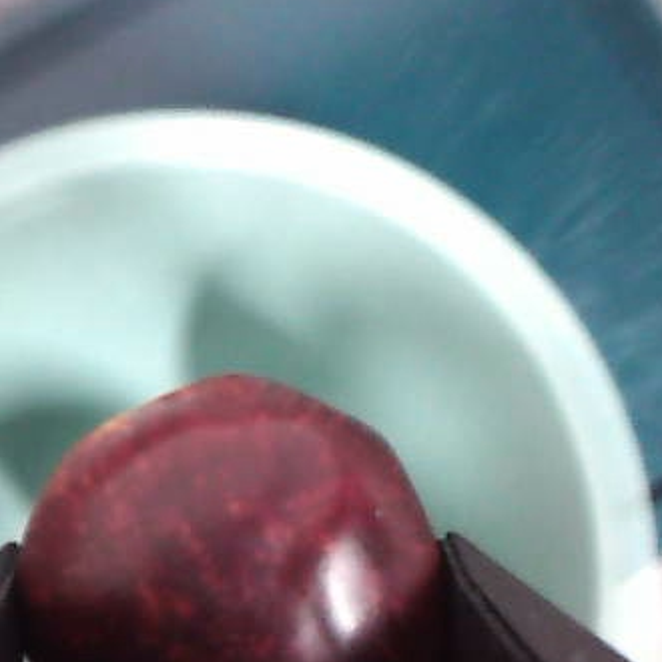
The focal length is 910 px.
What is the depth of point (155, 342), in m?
0.171
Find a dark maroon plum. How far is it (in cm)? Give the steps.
Location: (237, 600)
Opposite edges: (23, 599), (442, 599)
Apparent size = 442 - 23 = 419 px
Actual size: about 5.0 cm
Depth = focal length * actual size / apparent size = 910 * 5.0 / 419 = 10.9 cm
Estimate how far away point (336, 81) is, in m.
0.189
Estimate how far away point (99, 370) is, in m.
0.170
